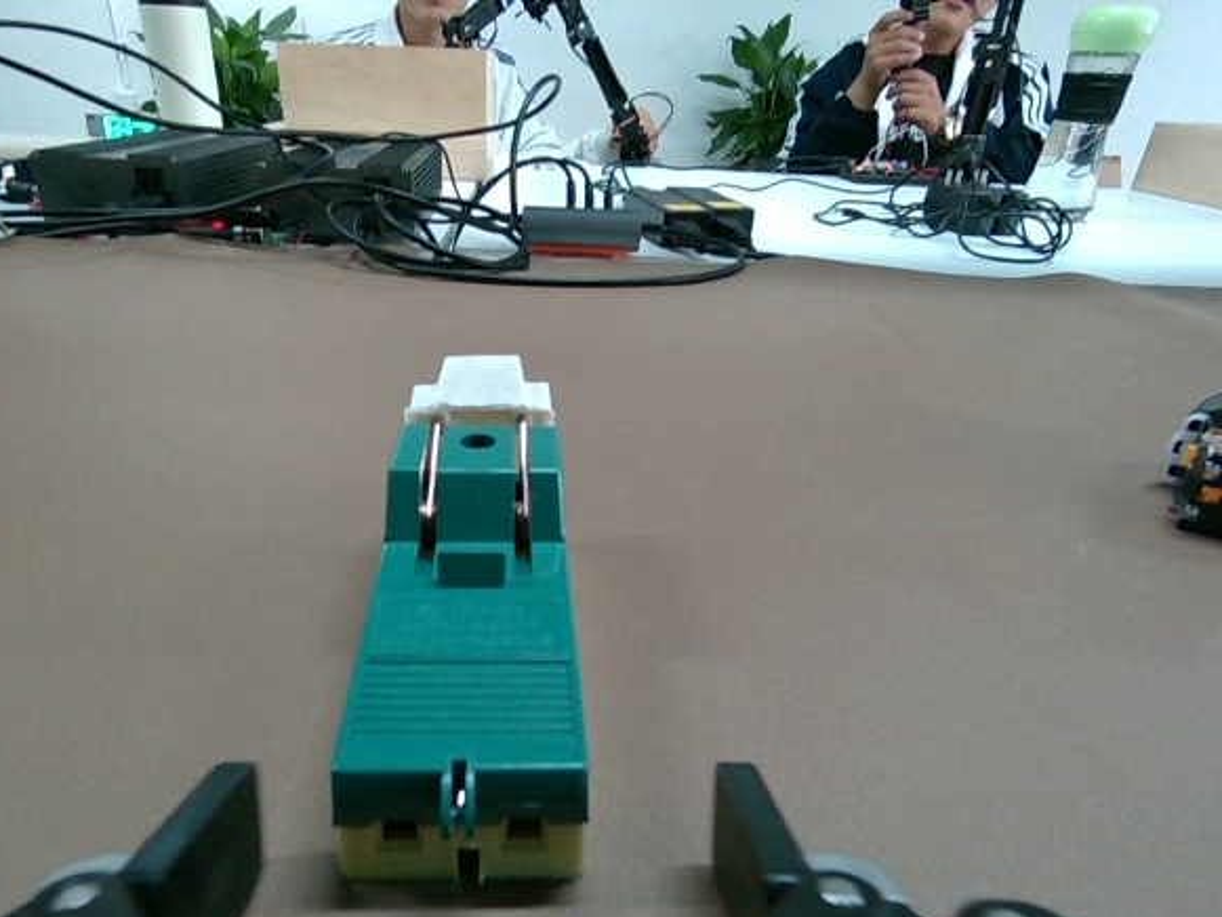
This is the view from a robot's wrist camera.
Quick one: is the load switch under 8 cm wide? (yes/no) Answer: Yes
